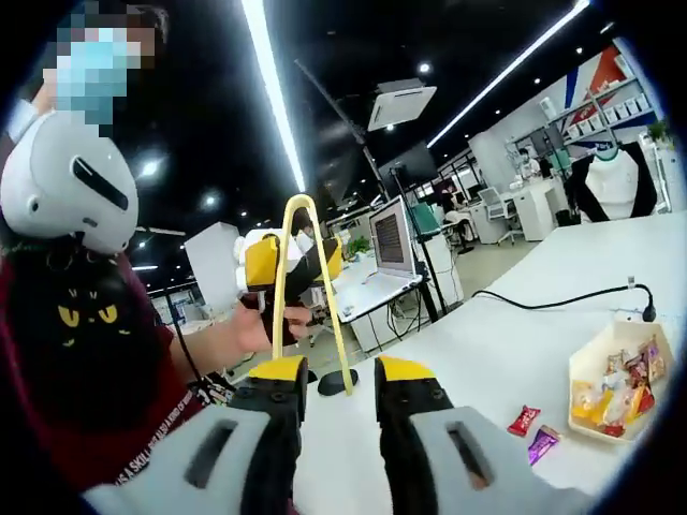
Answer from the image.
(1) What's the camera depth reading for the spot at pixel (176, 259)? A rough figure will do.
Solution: Around 4.9 m.
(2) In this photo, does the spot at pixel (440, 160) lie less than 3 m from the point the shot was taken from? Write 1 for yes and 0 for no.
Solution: 0
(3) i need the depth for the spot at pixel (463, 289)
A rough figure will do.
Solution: Around 2.3 m.
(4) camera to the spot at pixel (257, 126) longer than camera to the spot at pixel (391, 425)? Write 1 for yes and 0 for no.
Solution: 1
